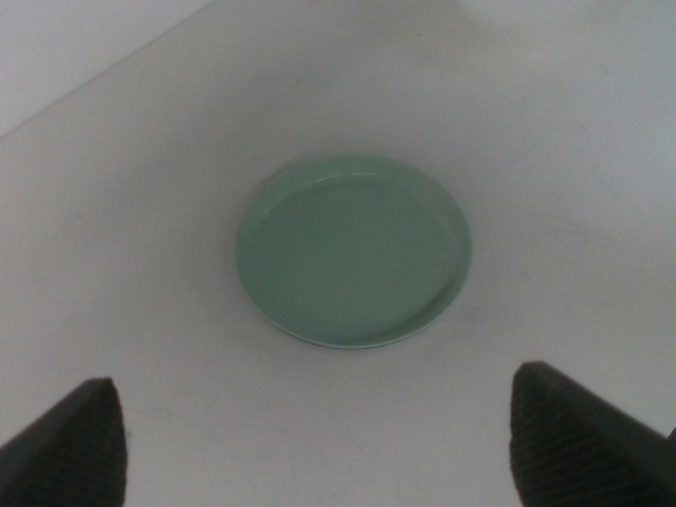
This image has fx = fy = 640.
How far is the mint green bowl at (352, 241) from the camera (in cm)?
51.8
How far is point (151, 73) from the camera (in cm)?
70.4
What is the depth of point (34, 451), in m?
0.089
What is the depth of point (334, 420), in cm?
44.9
